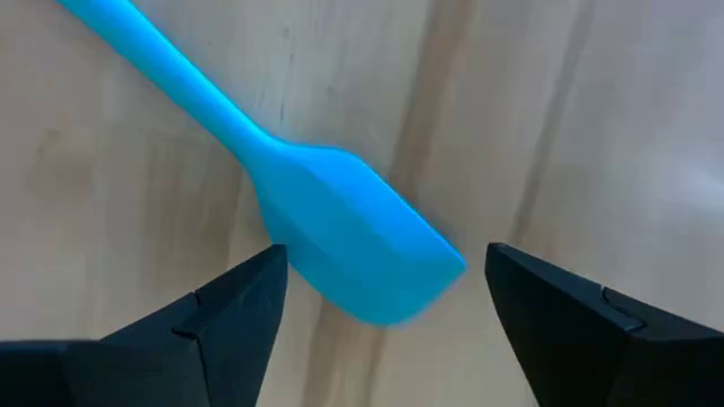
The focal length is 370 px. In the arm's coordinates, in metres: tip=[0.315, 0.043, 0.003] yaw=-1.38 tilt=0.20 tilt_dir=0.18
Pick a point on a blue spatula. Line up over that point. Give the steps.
Blue spatula: at (329, 215)
Spot straight below the gripper: (395, 259)
Offset right in the image ≈ -0.020 m
Offset up in the image ≈ 0.014 m
Image right, in the arm's axes = (cos(yaw), sin(yaw)) = (cos(-1.38), sin(-1.38)) = (0.190, -0.982)
Image up, in the arm's axes = (-sin(yaw), cos(yaw)) = (0.982, 0.190)
Move = offset right * image right + offset up * image up = -0.020 * (0.190, -0.982) + 0.014 * (0.982, 0.190) = (0.010, 0.022) m
Goal = tip + move = (0.315, 0.043) + (0.010, 0.022) = (0.325, 0.065) m
Length of the move = sqrt(0.010^2 + 0.022^2) = 0.024 m
Lined up to begin with (within 0.02 m)? 0.024 >= 0.02, so no
